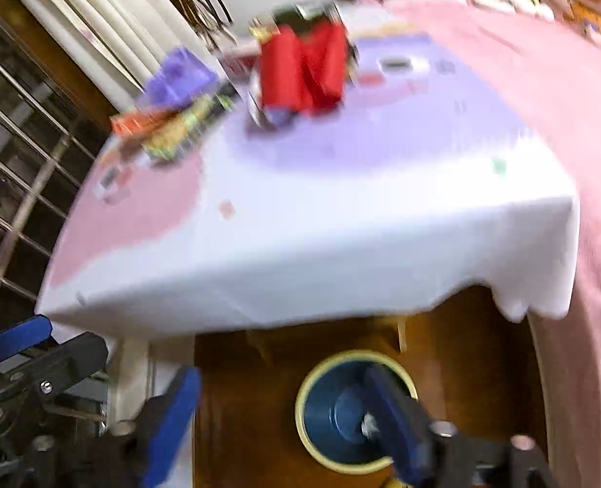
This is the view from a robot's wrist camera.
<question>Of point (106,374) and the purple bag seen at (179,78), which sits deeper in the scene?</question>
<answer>point (106,374)</answer>
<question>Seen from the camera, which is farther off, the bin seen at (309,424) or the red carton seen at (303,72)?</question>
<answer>the bin</answer>
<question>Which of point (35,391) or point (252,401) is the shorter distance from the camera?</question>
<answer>point (35,391)</answer>
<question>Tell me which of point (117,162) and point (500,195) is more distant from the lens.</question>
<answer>point (117,162)</answer>
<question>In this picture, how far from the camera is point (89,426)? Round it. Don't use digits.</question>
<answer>nineteen inches</answer>
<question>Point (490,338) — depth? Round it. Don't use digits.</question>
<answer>twenty-six inches</answer>
